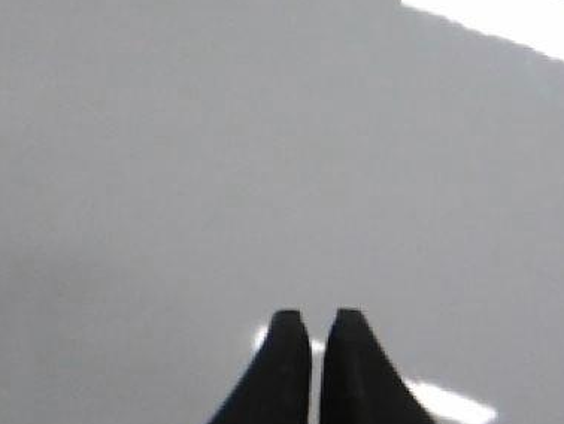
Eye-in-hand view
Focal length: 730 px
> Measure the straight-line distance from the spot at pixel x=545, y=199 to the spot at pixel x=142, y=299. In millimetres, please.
approx 185 millimetres
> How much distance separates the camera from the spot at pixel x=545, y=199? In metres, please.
Roughly 0.334 metres from the viewpoint.
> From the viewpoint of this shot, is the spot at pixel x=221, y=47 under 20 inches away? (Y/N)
Y
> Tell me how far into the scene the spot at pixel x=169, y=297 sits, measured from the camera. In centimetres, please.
The depth is 31.4 centimetres.
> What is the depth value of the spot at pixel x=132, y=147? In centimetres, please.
About 31.9 centimetres.
